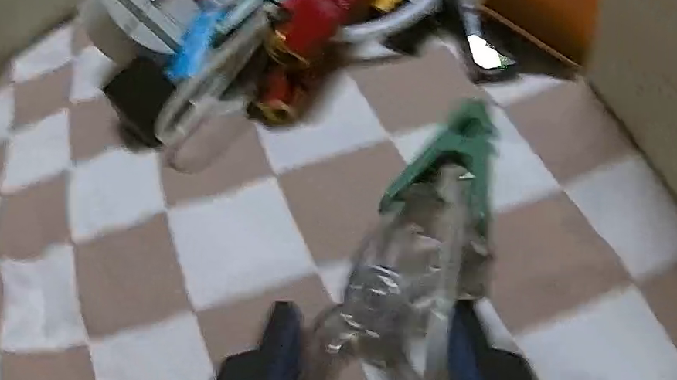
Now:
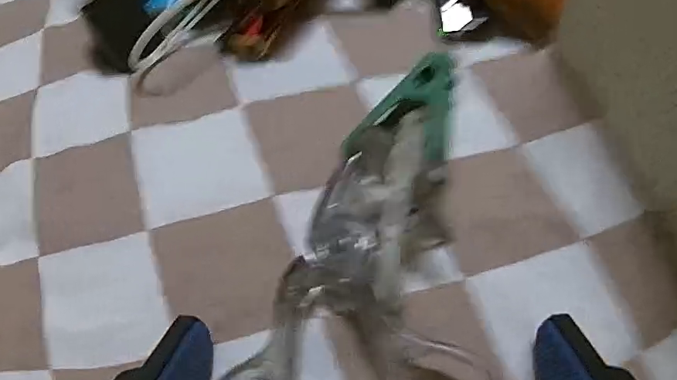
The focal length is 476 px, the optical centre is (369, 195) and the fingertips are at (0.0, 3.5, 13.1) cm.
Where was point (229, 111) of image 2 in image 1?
[265, 181]
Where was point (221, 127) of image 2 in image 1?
[258, 198]
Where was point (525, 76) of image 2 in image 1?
[560, 113]
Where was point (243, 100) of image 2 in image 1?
[278, 168]
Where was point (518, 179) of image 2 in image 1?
[561, 226]
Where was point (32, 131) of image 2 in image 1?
[69, 213]
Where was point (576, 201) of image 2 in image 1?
[621, 241]
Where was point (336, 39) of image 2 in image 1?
[364, 92]
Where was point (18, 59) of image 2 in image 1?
[48, 138]
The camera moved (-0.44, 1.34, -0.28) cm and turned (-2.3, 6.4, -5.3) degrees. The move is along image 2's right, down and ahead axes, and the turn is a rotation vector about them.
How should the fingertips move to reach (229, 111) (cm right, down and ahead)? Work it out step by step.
Match in image 1: (265, 181)
Lens distortion: small
With the camera's turn undone = (265, 181) rotated by (2.3, -6.4, 5.3) degrees = (210, 149)
Parallax in y = 149 - 111 = 38 px
Pixels from centre = 149 - 195 = -46 px
Depth = (focal length * move down - pixels from centre * move ahead) / parallax = (476 * 1.34 - (-46) * (-0.28)) / 38 = (637.84 - 12.88) / 38 = 624.96 / 38 = 16.4 cm
Right of the camera ~ -5.0 cm
Down from the camera ~ -3.0 cm
Offset = (right, down, depth) - fingertips = (-5.0, -3.0, 16.4) - (0.0, 3.5, 13.1) = (-5.0, -6.5, 3.3) cm
If I closed now, would that point be between the fingertips? no
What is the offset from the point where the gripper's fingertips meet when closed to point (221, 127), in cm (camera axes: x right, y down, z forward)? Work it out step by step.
Match in image 1: (258, 198)
Lens distortion: too large to triangulate
Depth ~ 15.1 cm
Right of the camera ~ -4.9 cm
Down from the camera ~ -2.3 cm
Offset = (right, down, depth) - fingertips = (-4.9, -2.3, 15.1) - (0.0, 3.5, 13.1) = (-4.9, -5.8, 2.0) cm
If I closed now, would that point be between the fingertips? no
